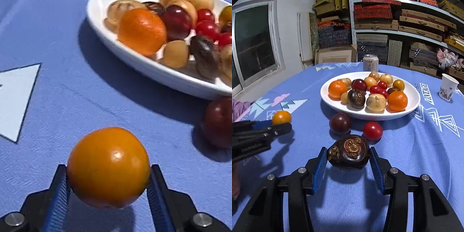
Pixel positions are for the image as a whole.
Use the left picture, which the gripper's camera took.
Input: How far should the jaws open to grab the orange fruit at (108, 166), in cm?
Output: Approximately 3.7 cm.
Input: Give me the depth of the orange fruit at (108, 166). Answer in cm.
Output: 10.1 cm, roughly.
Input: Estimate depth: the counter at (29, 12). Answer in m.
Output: That's 0.307 m.
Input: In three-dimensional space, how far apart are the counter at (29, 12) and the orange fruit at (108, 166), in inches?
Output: Estimated: 10.9 in.
